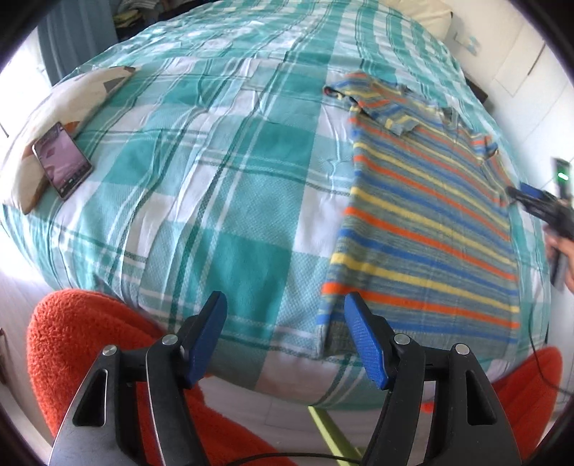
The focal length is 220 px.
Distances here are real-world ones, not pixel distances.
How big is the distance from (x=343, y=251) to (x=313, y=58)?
448 millimetres

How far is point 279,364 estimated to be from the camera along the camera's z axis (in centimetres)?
18.7

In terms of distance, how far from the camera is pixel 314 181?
0.240 metres

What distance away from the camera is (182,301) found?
0.182m

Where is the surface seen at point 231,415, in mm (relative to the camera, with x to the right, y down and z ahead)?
(-153, 524, 485)

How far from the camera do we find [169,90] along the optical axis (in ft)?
0.960

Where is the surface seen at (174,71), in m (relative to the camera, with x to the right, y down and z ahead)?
(-0.220, -0.339, 0.314)

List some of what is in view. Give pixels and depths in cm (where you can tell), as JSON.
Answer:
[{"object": "bed", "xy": [215, 200], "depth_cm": 21.7}, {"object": "shirt", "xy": [423, 229], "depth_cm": 23.4}, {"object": "phone", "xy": [63, 163]}, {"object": "pillow", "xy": [65, 104]}]

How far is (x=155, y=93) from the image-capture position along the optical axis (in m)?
0.289

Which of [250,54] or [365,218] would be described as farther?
[250,54]

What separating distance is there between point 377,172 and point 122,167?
1.097 feet

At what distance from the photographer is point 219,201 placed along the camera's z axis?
0.217 m

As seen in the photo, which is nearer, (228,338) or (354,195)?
(228,338)

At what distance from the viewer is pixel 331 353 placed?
0.608 ft

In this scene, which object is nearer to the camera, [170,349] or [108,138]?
[170,349]

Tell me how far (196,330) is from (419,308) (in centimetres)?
21.9

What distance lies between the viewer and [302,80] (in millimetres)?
327

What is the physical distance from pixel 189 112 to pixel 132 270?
0.778 feet
